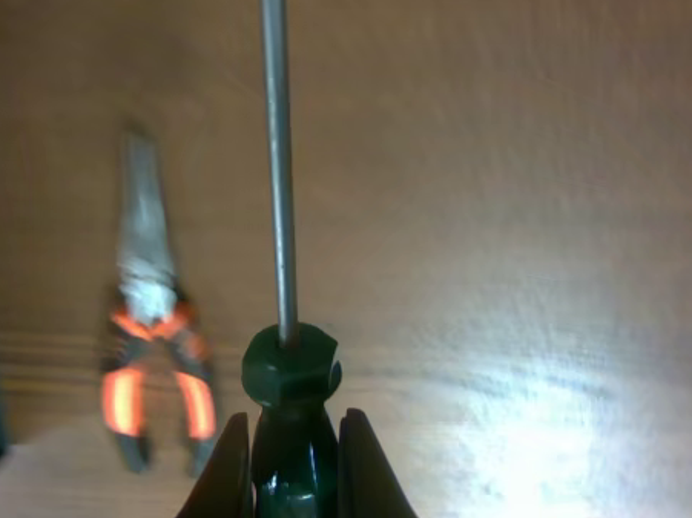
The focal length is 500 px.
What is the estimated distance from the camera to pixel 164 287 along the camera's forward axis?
23.4 centimetres

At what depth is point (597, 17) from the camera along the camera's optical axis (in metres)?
0.201

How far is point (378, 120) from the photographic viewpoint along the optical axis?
0.695 feet

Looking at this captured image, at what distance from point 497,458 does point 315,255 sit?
5.64 inches

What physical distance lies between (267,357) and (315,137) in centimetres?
14.9

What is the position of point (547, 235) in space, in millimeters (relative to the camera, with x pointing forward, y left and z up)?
(227, -88, 11)

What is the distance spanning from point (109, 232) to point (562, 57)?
21.0 centimetres

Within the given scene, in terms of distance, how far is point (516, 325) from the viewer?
0.240 metres

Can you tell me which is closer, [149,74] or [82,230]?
[149,74]

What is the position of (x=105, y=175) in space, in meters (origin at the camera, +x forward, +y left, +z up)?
(0.218, 0.110, 0.038)

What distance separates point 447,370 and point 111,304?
168mm

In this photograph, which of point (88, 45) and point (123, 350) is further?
point (123, 350)

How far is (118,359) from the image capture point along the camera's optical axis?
24.6 cm

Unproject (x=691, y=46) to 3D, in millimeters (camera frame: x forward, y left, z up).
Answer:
(205, -135, 84)

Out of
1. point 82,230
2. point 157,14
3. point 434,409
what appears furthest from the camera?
point 434,409

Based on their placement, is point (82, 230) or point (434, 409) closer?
point (82, 230)

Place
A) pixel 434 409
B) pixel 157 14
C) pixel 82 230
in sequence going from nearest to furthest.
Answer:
1. pixel 157 14
2. pixel 82 230
3. pixel 434 409

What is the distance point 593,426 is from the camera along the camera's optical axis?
257mm

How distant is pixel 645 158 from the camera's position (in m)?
0.218

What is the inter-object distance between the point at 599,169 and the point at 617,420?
0.414 feet

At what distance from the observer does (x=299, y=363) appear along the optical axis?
3.18 inches

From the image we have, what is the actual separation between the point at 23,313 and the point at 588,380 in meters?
0.281

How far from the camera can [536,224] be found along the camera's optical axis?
22.6 centimetres
